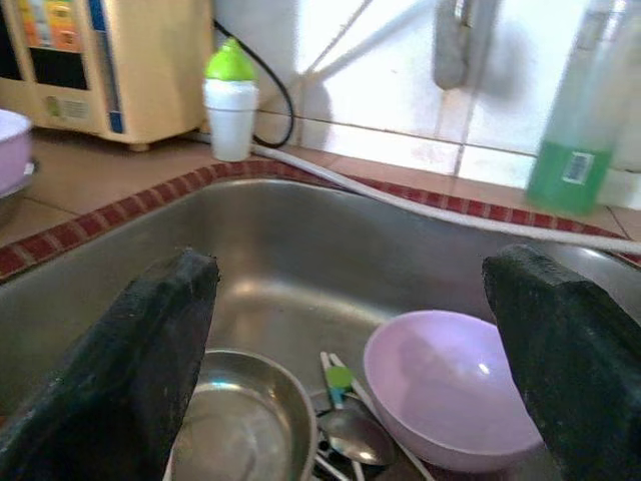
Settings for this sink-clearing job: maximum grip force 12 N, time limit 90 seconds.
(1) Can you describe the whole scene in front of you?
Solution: I am looking into a metal sink that holds a lilac bowl, a round metal bowl and some utensils, including a spoon. On the tiled counter behind it are a white bottle with a green cap, a clear bottle of green liquid, a pale hose and a cream-coloured appliance. A white tiled wall is at the back.
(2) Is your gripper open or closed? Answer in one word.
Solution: Open
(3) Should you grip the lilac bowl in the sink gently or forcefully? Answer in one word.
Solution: Gently
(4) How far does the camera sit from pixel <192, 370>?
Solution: ~8.3cm.
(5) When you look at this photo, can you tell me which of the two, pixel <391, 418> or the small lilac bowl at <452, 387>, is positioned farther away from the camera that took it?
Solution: The small lilac bowl at <452, 387>.
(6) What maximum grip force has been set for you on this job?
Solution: 12 N
